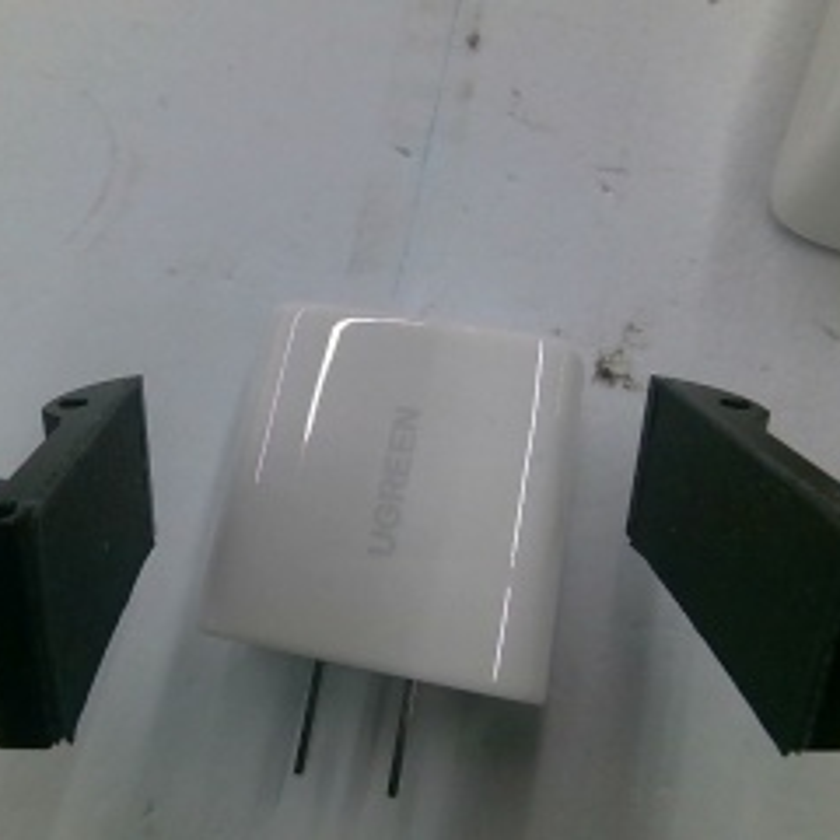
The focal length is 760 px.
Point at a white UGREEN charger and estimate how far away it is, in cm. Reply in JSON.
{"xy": [393, 509], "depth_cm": 10.0}
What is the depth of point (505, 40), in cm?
15.5
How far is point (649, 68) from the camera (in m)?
0.150
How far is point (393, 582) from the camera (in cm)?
9.8
